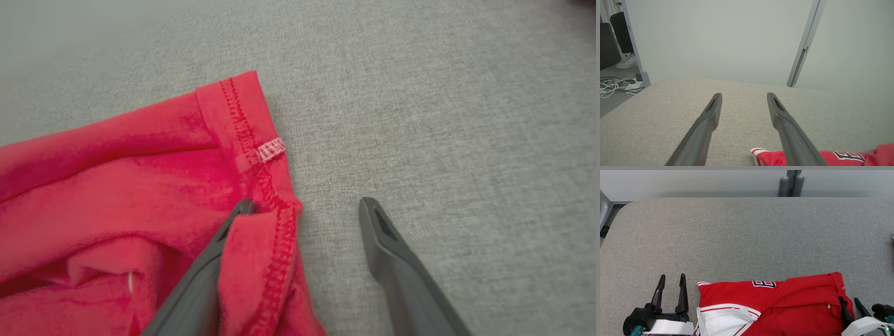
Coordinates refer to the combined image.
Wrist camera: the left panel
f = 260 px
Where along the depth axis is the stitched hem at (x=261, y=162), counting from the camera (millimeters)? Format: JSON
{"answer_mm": 106}
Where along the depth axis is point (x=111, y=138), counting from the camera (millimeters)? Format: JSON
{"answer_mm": 121}
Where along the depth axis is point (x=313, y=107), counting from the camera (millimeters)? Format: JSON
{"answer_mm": 129}
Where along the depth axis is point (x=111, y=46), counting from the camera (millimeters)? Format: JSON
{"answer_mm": 248}
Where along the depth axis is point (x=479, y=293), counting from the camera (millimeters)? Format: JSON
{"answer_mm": 75}
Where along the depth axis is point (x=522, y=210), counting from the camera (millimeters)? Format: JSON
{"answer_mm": 84}
